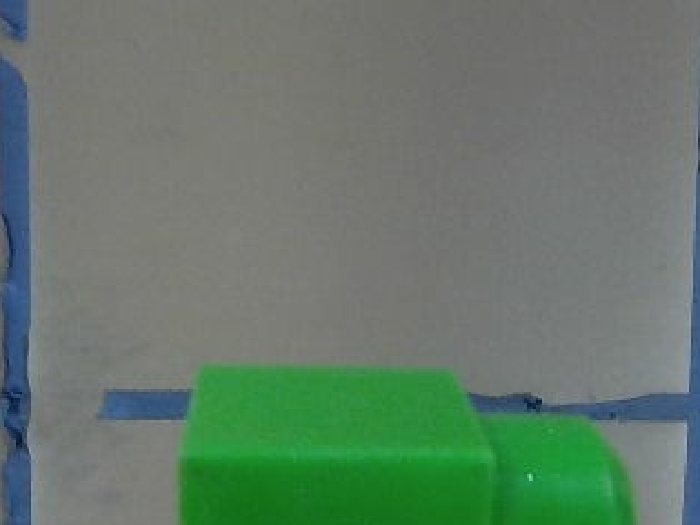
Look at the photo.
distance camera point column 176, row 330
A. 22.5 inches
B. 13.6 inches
B
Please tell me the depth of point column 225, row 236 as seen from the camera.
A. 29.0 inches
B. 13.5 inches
B
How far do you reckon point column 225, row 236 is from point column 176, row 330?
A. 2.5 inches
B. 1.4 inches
B
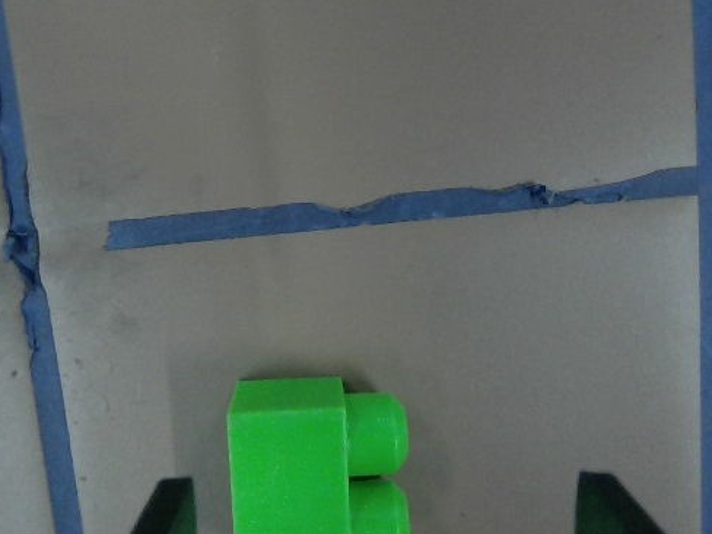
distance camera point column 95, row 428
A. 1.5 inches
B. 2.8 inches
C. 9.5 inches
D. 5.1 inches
C
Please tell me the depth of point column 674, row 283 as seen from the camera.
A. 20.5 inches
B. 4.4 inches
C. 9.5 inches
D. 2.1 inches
C
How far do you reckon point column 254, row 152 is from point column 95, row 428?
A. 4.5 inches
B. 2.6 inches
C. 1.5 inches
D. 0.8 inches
A
